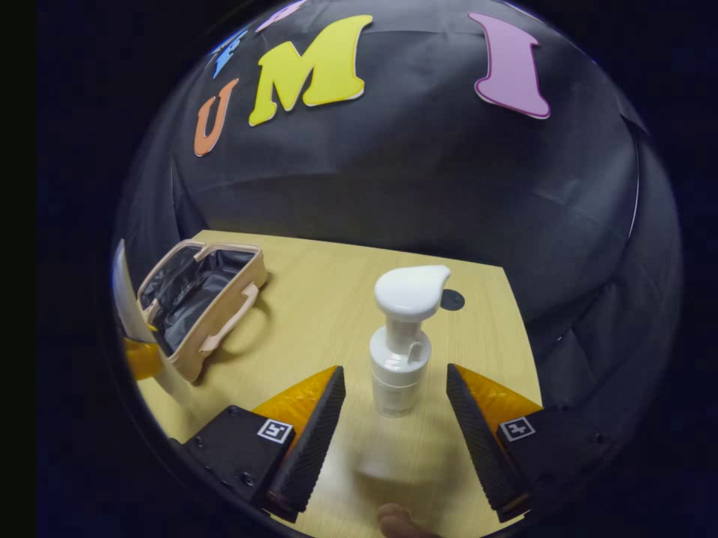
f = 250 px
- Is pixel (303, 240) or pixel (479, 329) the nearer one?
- Pixel (479, 329)
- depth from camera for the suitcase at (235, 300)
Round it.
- 38 centimetres
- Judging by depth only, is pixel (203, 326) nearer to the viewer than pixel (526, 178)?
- Yes
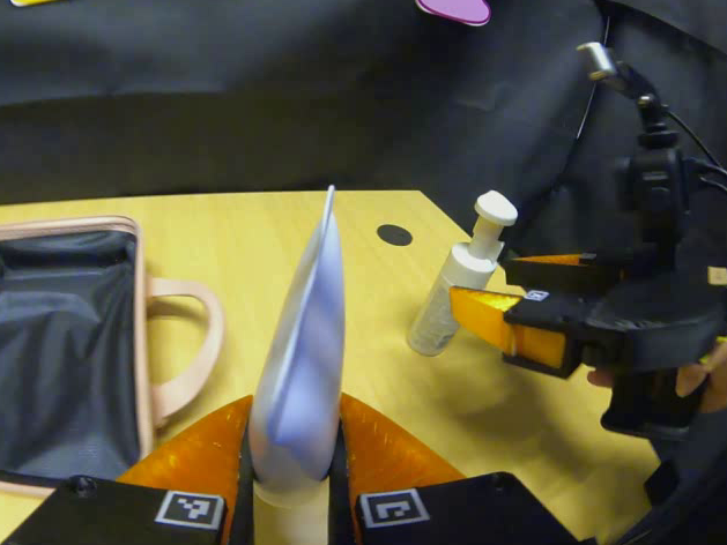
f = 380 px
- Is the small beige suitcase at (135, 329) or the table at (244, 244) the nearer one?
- The small beige suitcase
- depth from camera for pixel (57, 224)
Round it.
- 27 centimetres
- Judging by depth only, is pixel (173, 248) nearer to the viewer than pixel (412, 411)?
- No
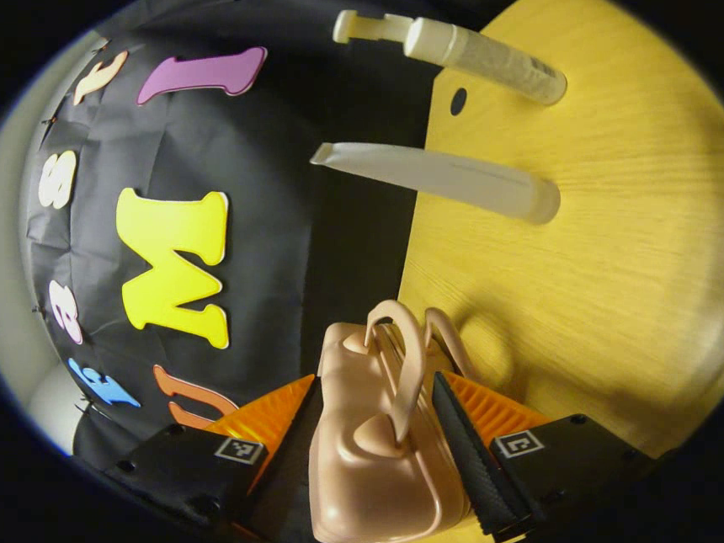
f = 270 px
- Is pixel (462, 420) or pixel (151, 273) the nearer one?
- Pixel (462, 420)
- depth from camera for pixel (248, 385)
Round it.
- 52 centimetres
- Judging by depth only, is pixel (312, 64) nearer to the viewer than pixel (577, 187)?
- No
